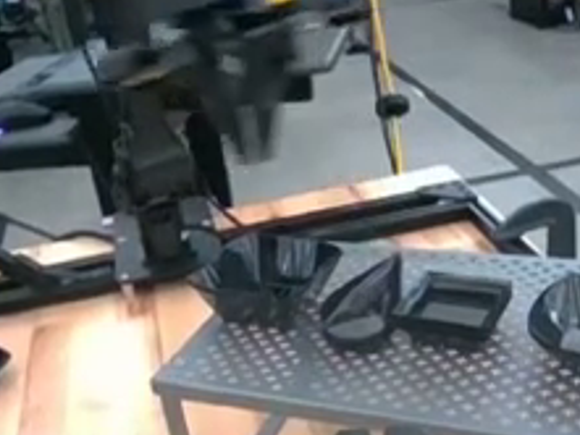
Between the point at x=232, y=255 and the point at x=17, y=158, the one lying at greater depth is the point at x=17, y=158.
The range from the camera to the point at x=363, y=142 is 351.3 centimetres.
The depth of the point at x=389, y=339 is 55.4 centimetres.
